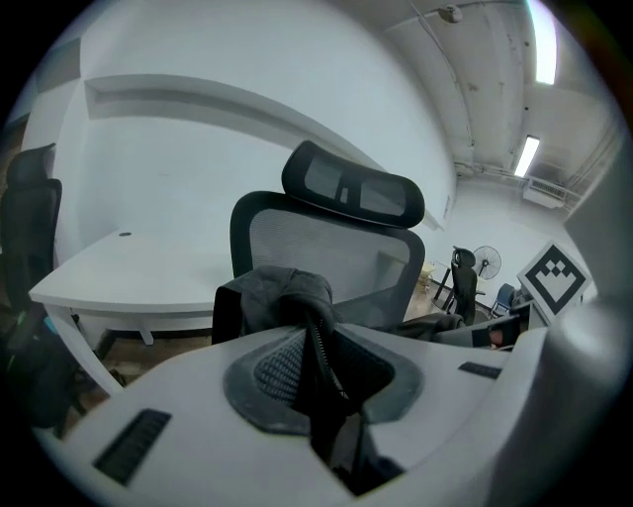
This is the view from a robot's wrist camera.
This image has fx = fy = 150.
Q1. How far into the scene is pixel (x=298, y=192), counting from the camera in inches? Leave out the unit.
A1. 11.3

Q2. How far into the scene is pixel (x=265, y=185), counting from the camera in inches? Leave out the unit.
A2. 27.8

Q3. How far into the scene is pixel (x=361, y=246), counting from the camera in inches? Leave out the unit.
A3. 14.2

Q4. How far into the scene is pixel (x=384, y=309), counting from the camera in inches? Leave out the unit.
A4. 15.5

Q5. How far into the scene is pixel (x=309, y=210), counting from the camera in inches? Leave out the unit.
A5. 12.2

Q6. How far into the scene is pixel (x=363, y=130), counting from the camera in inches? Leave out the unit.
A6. 30.9

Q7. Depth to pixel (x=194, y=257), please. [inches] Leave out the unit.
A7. 23.9

